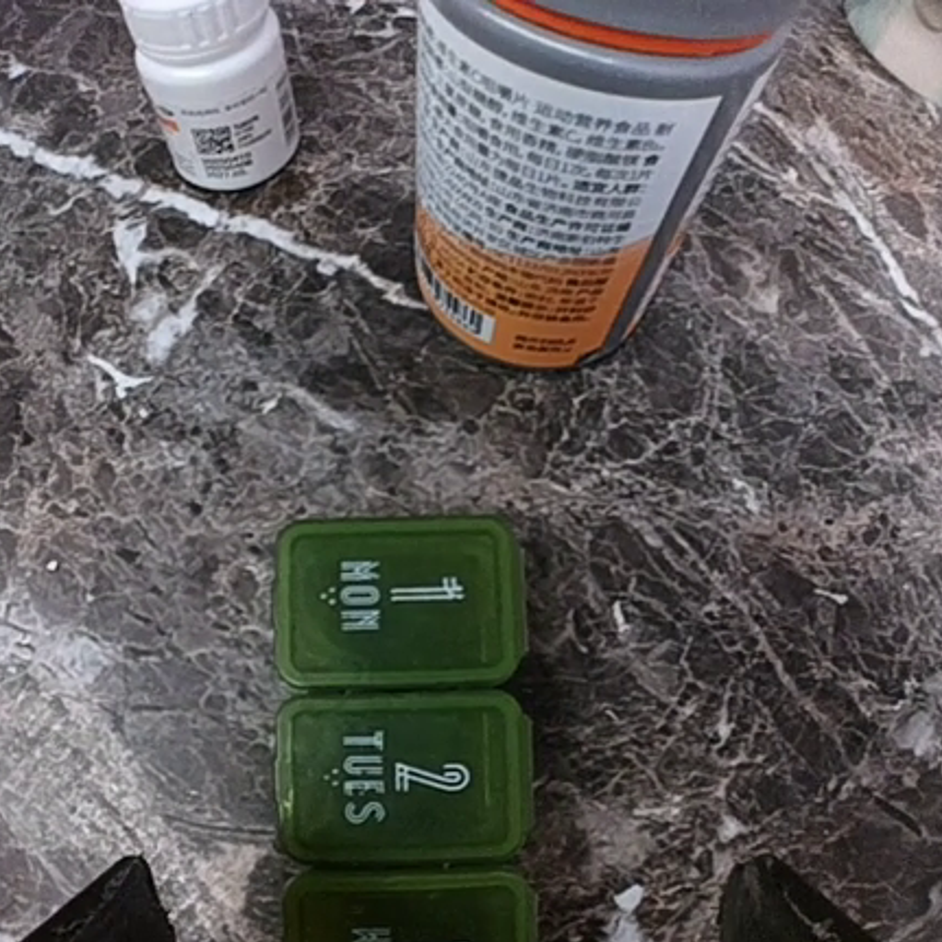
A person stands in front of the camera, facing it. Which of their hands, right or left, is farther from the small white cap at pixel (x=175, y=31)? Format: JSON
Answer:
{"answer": "left"}
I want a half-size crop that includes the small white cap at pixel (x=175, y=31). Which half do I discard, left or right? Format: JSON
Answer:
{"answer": "right"}
